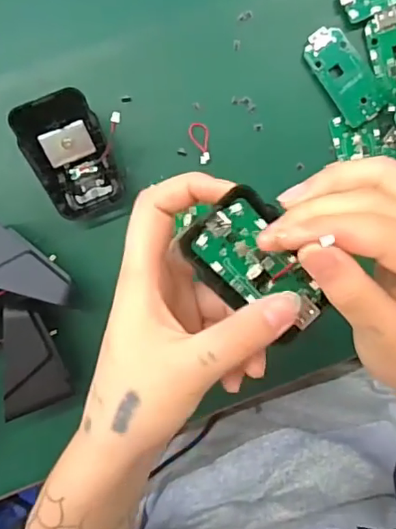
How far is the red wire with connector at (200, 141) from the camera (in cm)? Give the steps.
Edge pixels: (193, 122), (209, 163)
Actual size ≈ 2.8 cm
Apparent size = √((209 − 193)² + (163 − 122)²) = 44 px
Focal length ≈ 520 px
Distance = focal length × actual size ÷ apparent size = 520 × 2.8 ÷ 44 = 33.1 cm
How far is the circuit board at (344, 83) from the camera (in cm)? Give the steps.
Edge pixels: (315, 31), (374, 118)
Actual size ≈ 6.8 cm
Apparent size = √((374 − 315)² + (118 − 31)²) = 105 px
Distance = focal length × actual size ÷ apparent size = 520 × 6.8 ÷ 105 = 33.7 cm
